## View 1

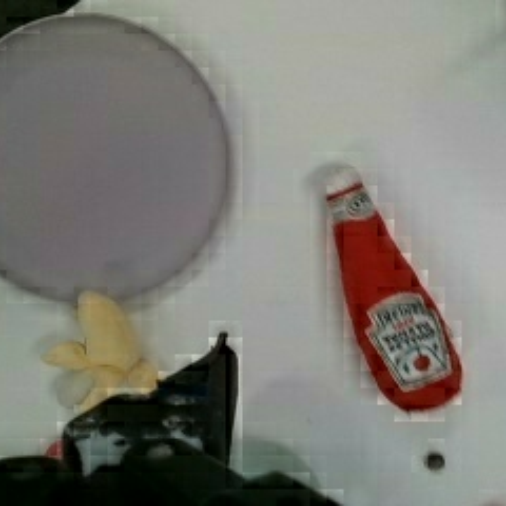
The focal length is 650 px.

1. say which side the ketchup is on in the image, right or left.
right
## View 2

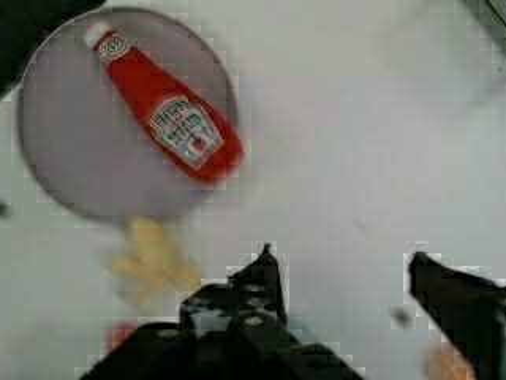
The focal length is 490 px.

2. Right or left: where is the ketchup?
left
